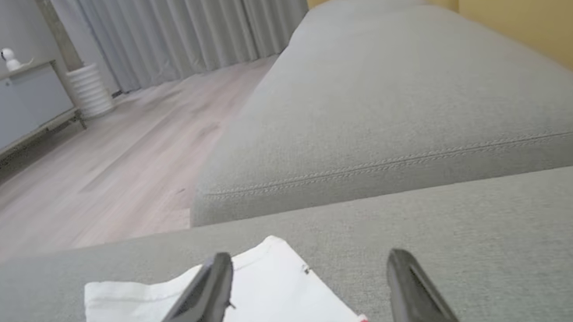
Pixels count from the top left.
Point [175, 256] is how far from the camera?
Its depth is about 0.29m.
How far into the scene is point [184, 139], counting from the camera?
Roughly 1.95m from the viewpoint.
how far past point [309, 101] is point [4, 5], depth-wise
Around 2.23m deeper.
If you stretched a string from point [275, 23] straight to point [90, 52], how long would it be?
approx 1.60m
